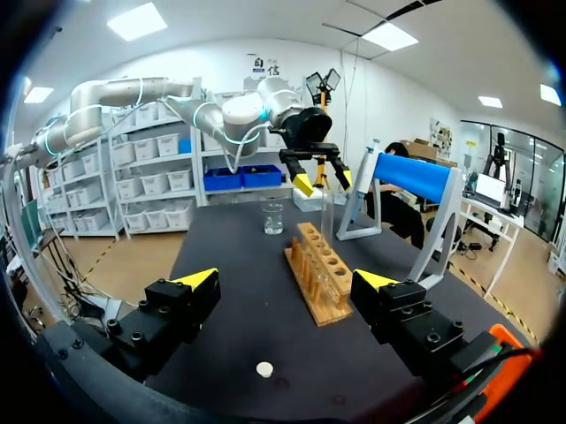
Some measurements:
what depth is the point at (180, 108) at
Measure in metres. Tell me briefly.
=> It's roughly 0.55 metres from the lens.
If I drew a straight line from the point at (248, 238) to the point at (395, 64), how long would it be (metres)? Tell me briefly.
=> Roughly 3.71 metres.
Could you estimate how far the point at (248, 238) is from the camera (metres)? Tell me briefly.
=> 0.56 metres, roughly.
